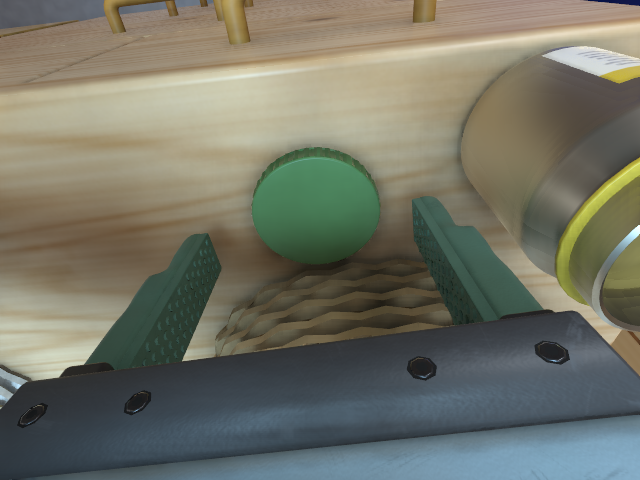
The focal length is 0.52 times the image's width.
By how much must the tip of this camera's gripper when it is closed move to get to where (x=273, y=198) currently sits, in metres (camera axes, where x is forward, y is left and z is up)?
(0.009, 0.018, 0.017)

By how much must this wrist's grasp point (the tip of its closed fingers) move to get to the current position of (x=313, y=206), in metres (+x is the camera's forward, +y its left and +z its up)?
(0.012, -0.001, 0.014)

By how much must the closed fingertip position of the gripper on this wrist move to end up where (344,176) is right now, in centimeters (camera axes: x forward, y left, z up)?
(0.2, -1.5, 2.7)

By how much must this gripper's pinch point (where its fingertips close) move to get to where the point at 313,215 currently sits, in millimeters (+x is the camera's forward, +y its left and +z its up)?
(15, -1, 10)

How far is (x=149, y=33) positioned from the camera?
1.124 ft

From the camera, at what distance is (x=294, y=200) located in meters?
0.162

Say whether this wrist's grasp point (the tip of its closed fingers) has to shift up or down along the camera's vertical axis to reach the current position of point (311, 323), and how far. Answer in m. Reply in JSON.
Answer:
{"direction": "down", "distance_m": 0.044}

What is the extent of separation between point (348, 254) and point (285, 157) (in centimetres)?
6.1

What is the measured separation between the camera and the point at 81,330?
0.235 metres

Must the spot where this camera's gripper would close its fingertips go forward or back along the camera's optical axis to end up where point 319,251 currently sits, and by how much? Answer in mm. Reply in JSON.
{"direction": "forward", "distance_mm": 29}

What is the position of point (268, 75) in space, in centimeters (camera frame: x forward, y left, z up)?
(13.9, 2.1, 6.7)

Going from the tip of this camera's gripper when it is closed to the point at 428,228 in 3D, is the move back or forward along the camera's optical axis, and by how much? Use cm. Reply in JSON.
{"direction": "back", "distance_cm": 3.1}

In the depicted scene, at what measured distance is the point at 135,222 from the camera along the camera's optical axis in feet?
0.595

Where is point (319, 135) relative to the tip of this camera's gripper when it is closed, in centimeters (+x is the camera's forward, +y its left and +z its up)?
(0.2, -0.4, 4.5)

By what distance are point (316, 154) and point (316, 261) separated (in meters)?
0.061

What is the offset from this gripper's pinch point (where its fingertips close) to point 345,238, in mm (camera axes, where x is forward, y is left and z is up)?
(24, -17, -1)

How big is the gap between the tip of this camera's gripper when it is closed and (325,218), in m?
0.019

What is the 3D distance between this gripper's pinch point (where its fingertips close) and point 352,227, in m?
0.029

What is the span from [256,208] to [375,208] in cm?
5.7

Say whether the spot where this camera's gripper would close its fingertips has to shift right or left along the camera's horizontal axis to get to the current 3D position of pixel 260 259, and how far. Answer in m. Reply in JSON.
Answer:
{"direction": "left", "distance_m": 0.031}
